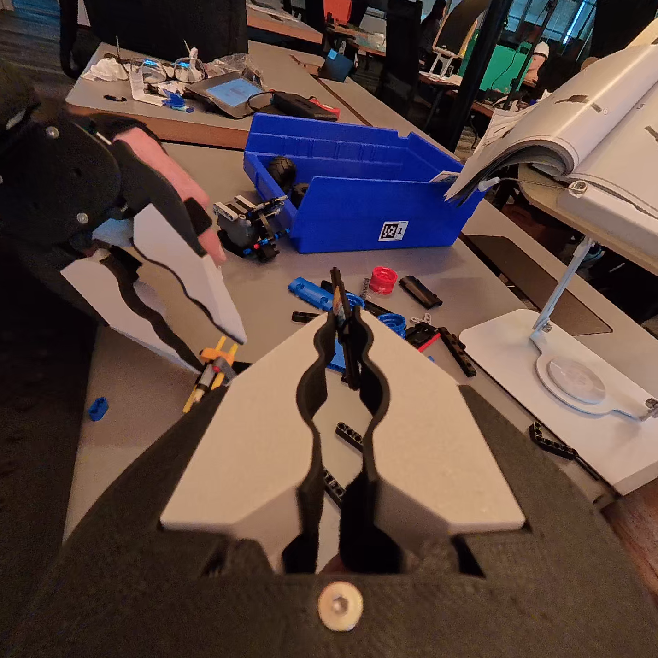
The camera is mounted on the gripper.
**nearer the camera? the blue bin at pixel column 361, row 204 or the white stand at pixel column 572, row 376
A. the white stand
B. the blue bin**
A

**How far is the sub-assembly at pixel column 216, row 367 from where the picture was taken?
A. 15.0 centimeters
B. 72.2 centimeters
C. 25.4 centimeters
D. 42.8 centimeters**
C

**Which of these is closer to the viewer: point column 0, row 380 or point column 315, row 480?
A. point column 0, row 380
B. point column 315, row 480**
B

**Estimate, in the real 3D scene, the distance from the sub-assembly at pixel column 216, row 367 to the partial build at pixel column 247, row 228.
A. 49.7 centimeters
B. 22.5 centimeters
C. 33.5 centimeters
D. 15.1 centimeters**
B

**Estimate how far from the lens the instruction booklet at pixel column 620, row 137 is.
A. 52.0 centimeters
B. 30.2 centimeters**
B

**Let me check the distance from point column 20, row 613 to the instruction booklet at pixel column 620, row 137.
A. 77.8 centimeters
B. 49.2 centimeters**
B

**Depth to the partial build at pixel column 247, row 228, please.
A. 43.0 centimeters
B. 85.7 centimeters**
A

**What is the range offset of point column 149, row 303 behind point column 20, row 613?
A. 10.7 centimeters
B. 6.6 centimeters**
A

